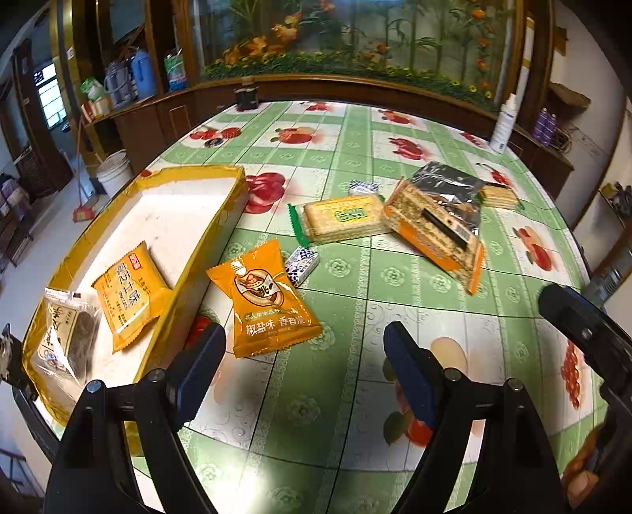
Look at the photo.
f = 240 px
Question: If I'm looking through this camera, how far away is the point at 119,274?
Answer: approximately 7.5 in

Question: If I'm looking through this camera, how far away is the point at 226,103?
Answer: approximately 44.5 in

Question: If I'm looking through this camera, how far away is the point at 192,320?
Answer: approximately 7.1 in

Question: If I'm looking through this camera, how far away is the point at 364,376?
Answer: approximately 6.2 in

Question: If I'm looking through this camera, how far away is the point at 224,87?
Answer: approximately 41.1 in

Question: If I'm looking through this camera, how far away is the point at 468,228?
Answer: approximately 8.6 in

